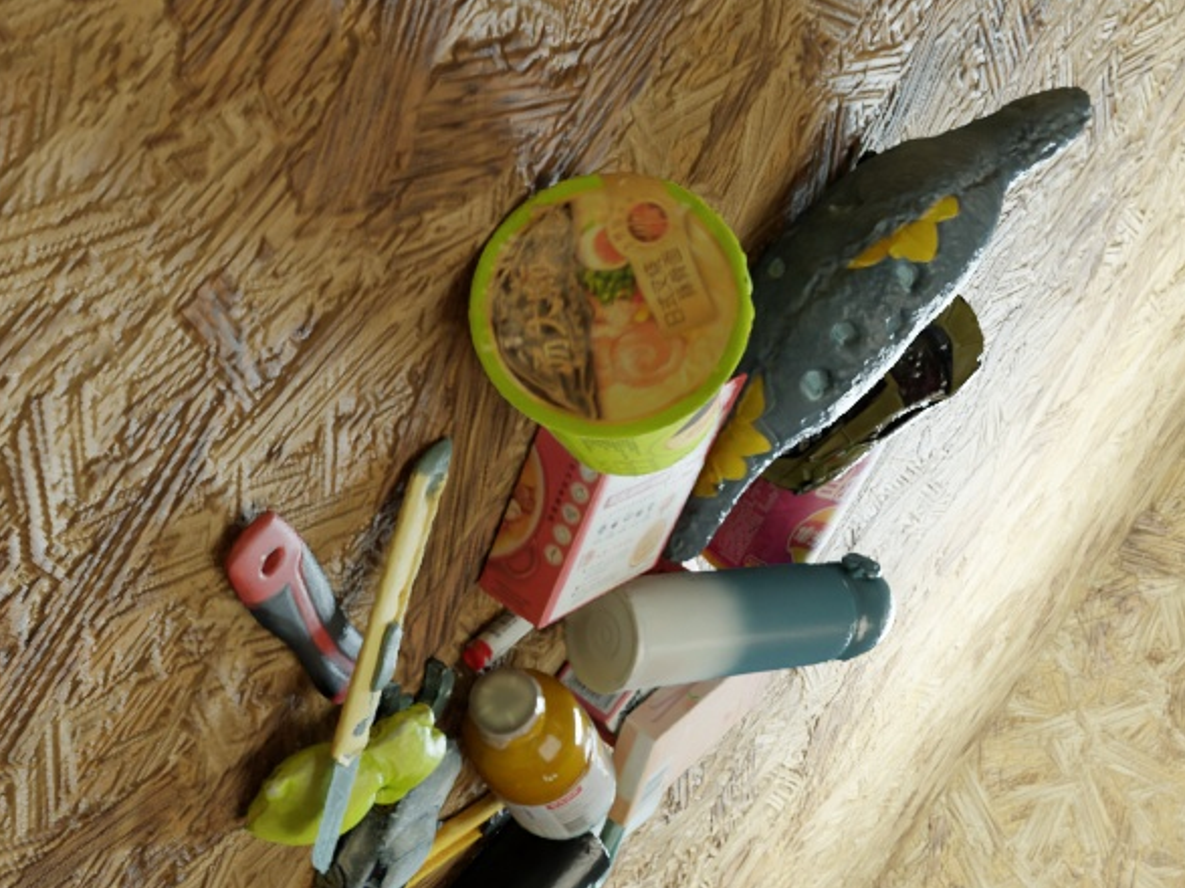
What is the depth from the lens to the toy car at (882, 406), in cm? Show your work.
Edges: (785, 489), (977, 316)
Actual span across the view ≈ 15.1 cm
Apparent span = √((977 - 785)² + (489 - 316)²) = 258 px
Focal length ≈ 1850 px
Depth = focal length · actual span / apparent span = 1850 · 15.1 / 258 = 108.3 cm
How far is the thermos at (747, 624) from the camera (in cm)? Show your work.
Edges: (565, 647), (891, 597)
Actual span across the view ≈ 19.1 cm
Apparent span = √((891 - 565)² + (647 - 597)²) = 330 px
Depth = focal length · actual span / apparent span = 1850 · 19.1 / 330 = 107.1 cm
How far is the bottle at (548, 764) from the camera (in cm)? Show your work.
Edges: (477, 679), (598, 831)
Actual span across the view ≈ 10.7 cm
Apparent span = √((598 - 477)² + (831 - 679)²) = 194 px
Depth = focal length · actual span / apparent span = 1850 · 10.7 / 194 = 102.0 cm
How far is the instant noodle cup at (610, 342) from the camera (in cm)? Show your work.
Edges: (612, 172), (612, 475)
Actual span across the view ≈ 12.8 cm
Apparent span = 475 - 172 = 303 px
Depth = focal length · actual span / apparent span = 1850 · 12.8 / 303 = 78.2 cm
